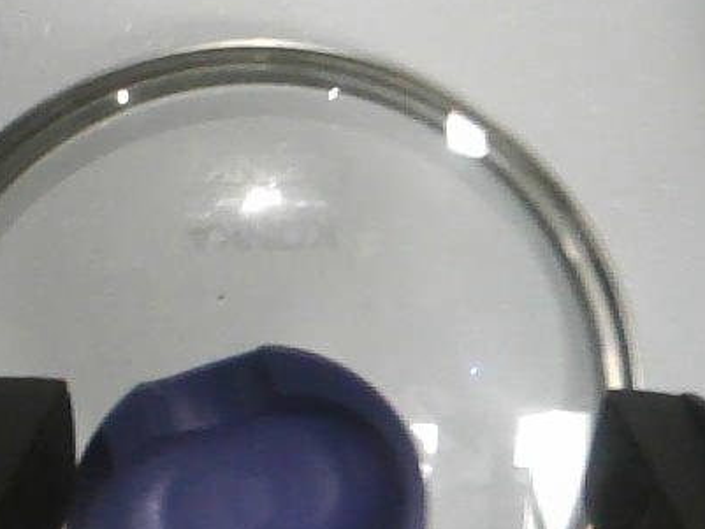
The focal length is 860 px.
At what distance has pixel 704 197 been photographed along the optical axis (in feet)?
0.658

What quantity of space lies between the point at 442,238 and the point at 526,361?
0.115 feet

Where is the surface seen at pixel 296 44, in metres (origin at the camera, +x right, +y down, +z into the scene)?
(-0.012, -0.048, 0.187)

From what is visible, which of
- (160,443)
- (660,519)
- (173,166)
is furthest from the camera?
(173,166)

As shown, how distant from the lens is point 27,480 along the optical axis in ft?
0.295

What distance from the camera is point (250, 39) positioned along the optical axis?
0.611 ft

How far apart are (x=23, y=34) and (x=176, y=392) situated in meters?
0.094

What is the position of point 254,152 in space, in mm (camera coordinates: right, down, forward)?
(-22, -25, 191)

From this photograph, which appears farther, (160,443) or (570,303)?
(570,303)

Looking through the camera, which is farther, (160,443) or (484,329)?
(484,329)

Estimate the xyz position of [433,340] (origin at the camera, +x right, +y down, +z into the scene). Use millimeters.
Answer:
(19, 17, 200)

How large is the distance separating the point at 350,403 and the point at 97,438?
40 mm

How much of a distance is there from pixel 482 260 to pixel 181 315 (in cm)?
7.0

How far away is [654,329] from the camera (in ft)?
0.668

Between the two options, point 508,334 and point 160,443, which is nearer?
point 160,443

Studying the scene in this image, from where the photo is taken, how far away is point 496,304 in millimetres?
200

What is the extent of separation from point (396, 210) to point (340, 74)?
3.3cm

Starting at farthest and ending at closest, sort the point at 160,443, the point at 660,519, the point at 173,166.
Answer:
the point at 173,166 → the point at 160,443 → the point at 660,519

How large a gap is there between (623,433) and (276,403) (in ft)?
0.191

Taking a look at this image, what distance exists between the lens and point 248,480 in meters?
0.141

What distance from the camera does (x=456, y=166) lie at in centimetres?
19.5

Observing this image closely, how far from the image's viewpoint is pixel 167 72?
0.185 m

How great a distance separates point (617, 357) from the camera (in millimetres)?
201
